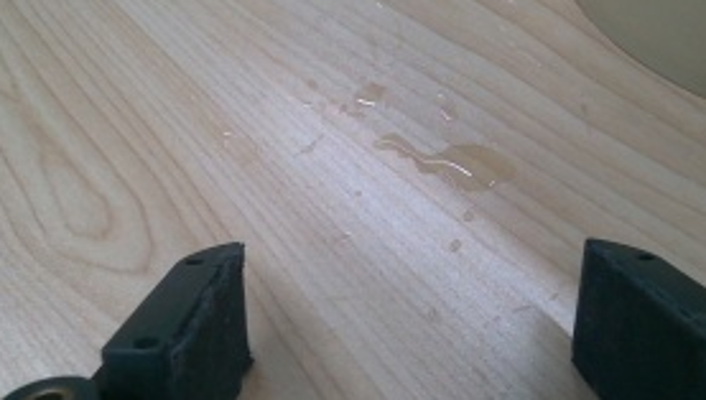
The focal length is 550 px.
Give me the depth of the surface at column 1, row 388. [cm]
10.1

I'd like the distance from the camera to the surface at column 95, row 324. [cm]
10.8

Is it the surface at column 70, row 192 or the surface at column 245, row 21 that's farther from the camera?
surface at column 245, row 21

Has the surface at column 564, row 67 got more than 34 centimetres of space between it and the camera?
no

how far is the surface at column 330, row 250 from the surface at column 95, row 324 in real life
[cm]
4.9

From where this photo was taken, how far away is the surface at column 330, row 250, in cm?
11.6

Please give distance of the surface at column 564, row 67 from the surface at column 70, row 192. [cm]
12.6

